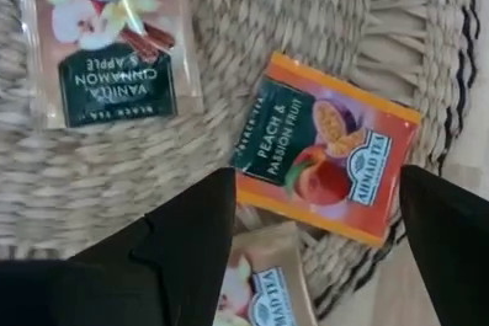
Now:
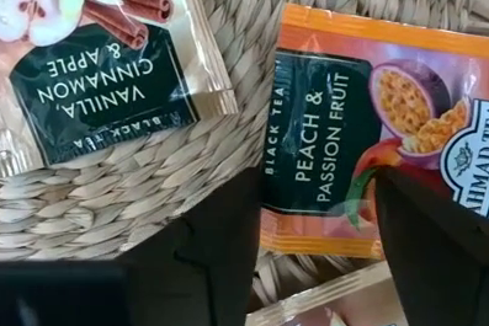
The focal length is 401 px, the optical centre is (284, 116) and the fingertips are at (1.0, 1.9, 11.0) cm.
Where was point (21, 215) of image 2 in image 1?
[36, 160]
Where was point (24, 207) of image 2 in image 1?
[39, 154]
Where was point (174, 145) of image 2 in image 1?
[156, 128]
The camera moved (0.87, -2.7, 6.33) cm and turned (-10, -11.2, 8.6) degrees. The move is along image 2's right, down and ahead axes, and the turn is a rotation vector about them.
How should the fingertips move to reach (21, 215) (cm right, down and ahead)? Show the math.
In image 1: (36, 160)
Lens distortion: small
Corrected for the turn = (36, 160) rotated by (10, 11.2, -8.6) degrees = (139, 116)
Parallax in x = 139 - 21 = 118 px
Pixels from centre = 139 - 284 = -145 px
Depth = (focal length * move right - pixels from centre * move ahead) / parallax = (401 * 0.87 - (-145) * 6.33) / 118 = (348.87 - (-917.85)) / 118 = 1266.72 / 118 = 10.7 cm
Right of the camera = (x - centre x) * depth / focal length = (21 - 284) * 10.7 / 401 = -7.0 cm
Down from the camera = (y - centre y) * depth / focal length = (215 - 116) * 10.7 / 401 = 2.6 cm
Offset = (right, down, depth) - fingertips = (-7.0, 2.6, 10.7) - (1.0, 1.9, 11.0) = (-8.0, 0.7, -0.3) cm
Between the fingers? no
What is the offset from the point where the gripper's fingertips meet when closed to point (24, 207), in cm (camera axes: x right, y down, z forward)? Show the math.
In image 1: (39, 154)
Lens distortion: small
Corrected for the turn = (39, 154) rotated by (10, 11.2, -8.6) degrees = (140, 111)
Parallax in x = 140 - 24 = 116 px
Pixels from centre = 140 - 284 = -144 px
Depth = (focal length * move right - pixels from centre * move ahead) / parallax = (401 * 0.87 - (-144) * 6.33) / 116 = (348.87 - (-911.52)) / 116 = 1260.39 / 116 = 10.9 cm
Right of the camera = (x - centre x) * depth / focal length = (24 - 284) * 10.9 / 401 = -7.1 cm
Down from the camera = (y - centre y) * depth / focal length = (207 - 116) * 10.9 / 401 = 2.5 cm
Offset = (right, down, depth) - fingertips = (-7.1, 2.5, 10.9) - (1.0, 1.9, 11.0) = (-8.1, 0.6, -0.1) cm
Between the fingers? no
